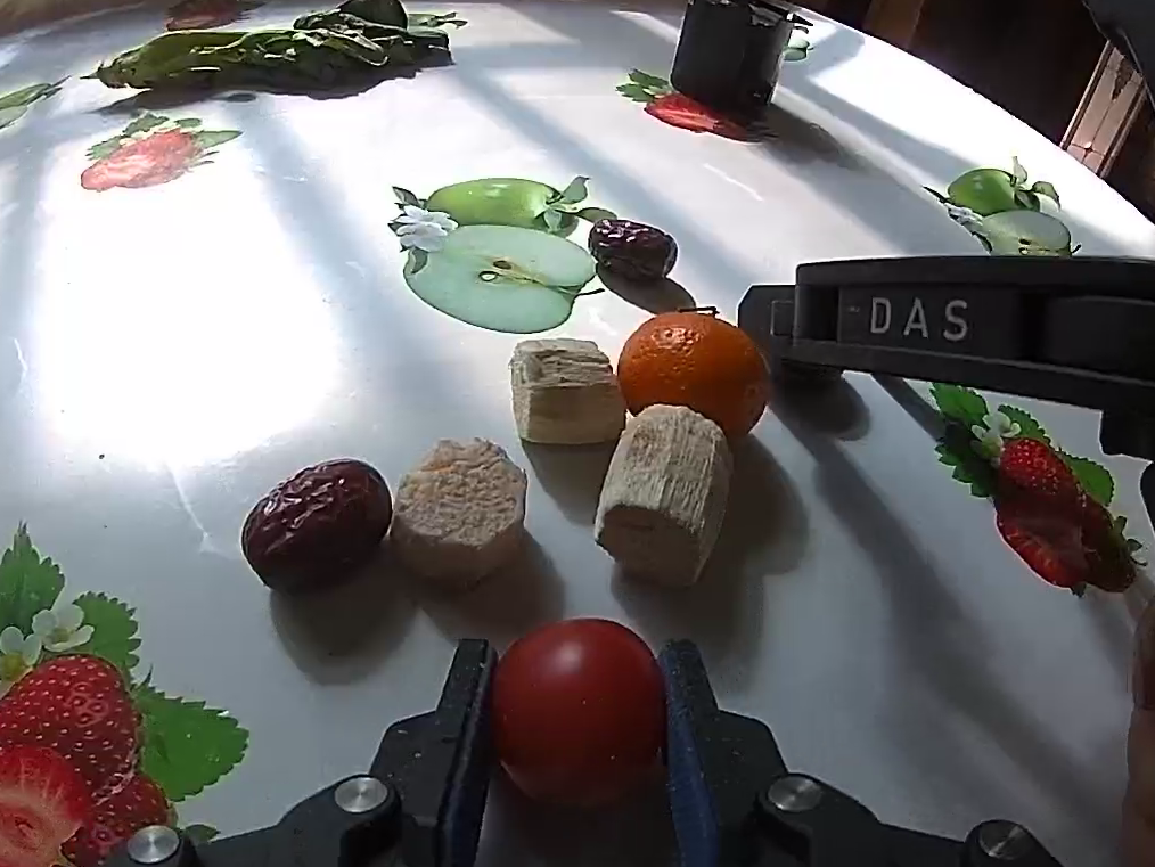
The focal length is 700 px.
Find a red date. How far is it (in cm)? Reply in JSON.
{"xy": [313, 525], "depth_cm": 12.4}
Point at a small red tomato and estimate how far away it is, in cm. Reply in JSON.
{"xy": [574, 704], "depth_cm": 10.2}
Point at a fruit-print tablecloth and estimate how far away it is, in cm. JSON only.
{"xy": [127, 345], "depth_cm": 16.6}
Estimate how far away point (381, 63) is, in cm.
29.7
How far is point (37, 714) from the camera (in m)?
0.10
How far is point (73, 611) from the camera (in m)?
0.12
